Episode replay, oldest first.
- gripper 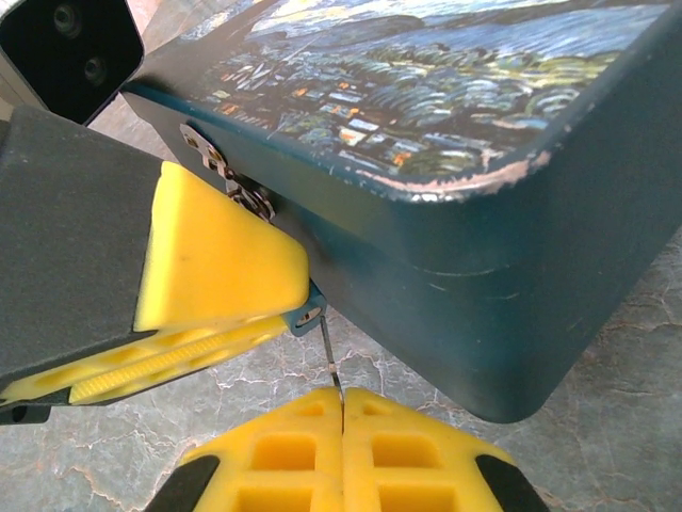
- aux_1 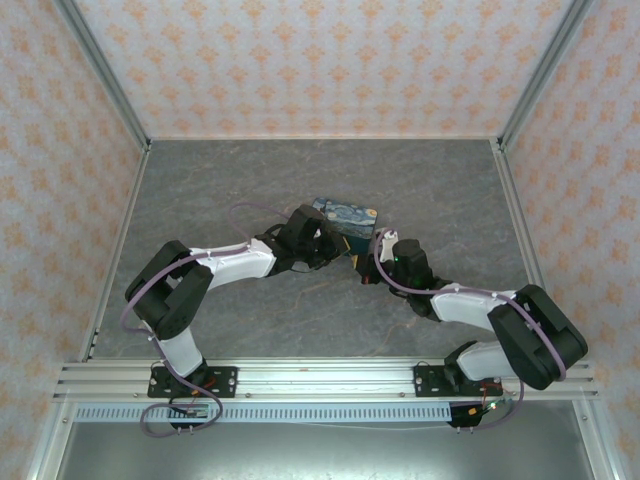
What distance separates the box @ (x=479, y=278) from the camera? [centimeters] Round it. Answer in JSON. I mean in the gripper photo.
{"estimate_cm": 6}
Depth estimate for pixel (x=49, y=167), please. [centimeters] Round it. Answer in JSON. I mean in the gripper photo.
{"estimate_cm": 8}
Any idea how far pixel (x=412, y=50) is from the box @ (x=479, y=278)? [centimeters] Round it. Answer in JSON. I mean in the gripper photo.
{"estimate_cm": 4}
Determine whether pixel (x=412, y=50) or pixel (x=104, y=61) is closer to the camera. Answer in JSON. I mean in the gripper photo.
{"estimate": "pixel (x=412, y=50)"}
